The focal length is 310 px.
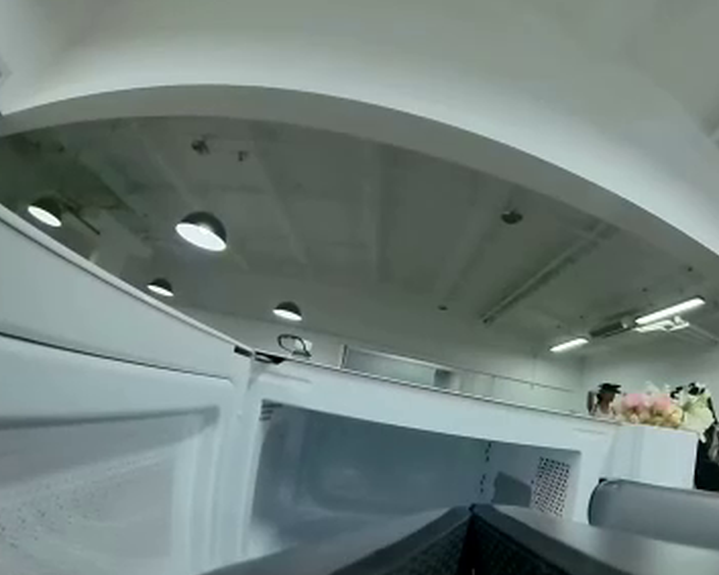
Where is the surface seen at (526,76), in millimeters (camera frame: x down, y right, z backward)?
(-1160, 776, -1346)

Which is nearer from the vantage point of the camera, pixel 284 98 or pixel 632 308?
pixel 284 98

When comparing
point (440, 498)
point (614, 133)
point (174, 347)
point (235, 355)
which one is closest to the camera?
point (174, 347)

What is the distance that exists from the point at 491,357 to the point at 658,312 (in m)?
2.453

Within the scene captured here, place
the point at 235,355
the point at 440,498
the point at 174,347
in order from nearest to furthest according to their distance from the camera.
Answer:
the point at 174,347
the point at 235,355
the point at 440,498

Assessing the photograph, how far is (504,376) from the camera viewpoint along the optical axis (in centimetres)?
414.3

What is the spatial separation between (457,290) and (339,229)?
1.641 metres

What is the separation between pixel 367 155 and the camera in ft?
8.260

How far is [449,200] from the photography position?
262.5 cm

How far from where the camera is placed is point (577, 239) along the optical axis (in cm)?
236.9

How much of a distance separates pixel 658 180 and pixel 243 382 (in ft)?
6.665

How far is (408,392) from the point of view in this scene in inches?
8.76

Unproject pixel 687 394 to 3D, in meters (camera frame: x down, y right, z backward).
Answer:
(0.173, 0.573, -0.320)

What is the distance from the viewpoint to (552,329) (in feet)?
12.817

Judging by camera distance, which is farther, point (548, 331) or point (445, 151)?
point (548, 331)

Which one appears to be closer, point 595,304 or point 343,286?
point 595,304

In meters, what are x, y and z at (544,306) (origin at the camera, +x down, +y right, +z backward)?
(0.189, 2.362, -3.481)

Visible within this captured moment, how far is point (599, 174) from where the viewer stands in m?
1.163

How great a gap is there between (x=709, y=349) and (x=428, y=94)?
431.7 centimetres

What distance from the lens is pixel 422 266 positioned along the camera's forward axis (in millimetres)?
3599

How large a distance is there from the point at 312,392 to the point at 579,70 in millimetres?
2196

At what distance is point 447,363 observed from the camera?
4.296 meters

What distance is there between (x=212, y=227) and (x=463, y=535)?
302.0 cm
